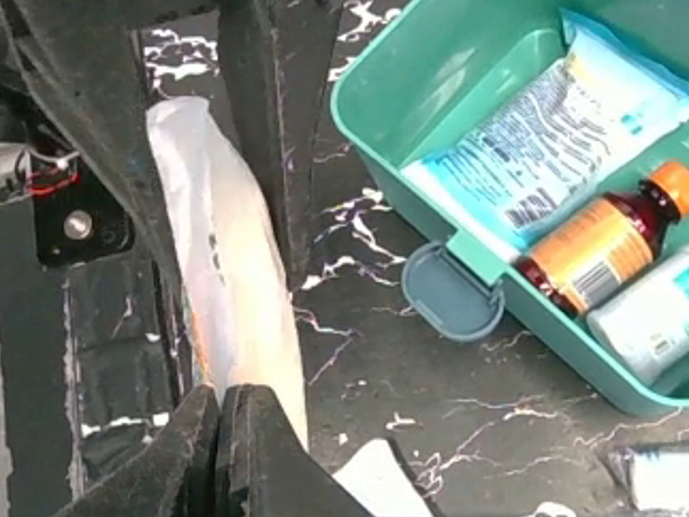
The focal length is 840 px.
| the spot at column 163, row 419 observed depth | 11.6cm |
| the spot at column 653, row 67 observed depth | 46.6cm |
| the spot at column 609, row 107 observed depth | 47.5cm |
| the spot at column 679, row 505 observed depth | 41.8cm |
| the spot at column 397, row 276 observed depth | 50.2cm |
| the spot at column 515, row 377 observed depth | 47.3cm |
